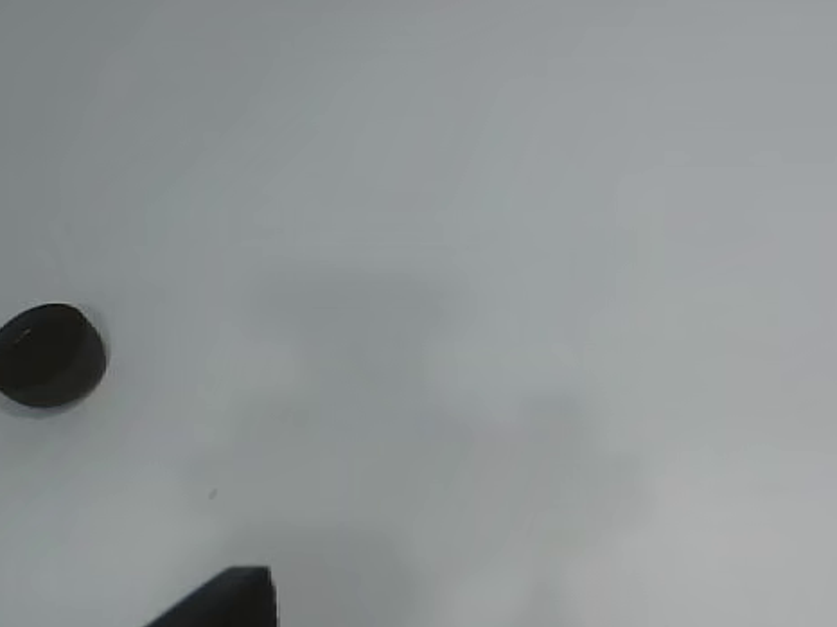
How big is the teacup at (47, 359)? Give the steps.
Actual span: about 4.6 cm
Endpoints: (9, 321), (84, 396)
Apparent span = sqrt((84 - 9)^2 + (396 - 321)^2) = 106 px
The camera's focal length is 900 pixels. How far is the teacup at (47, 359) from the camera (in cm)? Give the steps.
Depth = focal length * actual span / apparent span = 900 * 4.6 / 106 = 39.1 cm
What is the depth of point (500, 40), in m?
0.505
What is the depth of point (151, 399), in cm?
39.8
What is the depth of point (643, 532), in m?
0.356
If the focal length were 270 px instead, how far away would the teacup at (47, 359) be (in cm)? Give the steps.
Depth = focal length * actual span / apparent span = 270 * 4.6 / 106 = 11.7 cm
